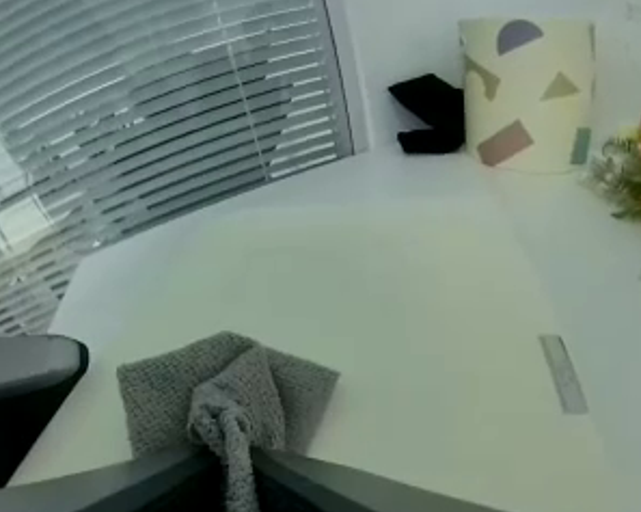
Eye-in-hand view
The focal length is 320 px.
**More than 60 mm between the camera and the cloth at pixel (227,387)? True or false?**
True.

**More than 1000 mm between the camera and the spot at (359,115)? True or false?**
False.

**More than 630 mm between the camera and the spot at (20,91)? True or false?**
False.

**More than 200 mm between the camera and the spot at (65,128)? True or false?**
True.

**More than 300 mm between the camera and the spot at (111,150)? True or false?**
True.

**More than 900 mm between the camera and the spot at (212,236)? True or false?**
False.

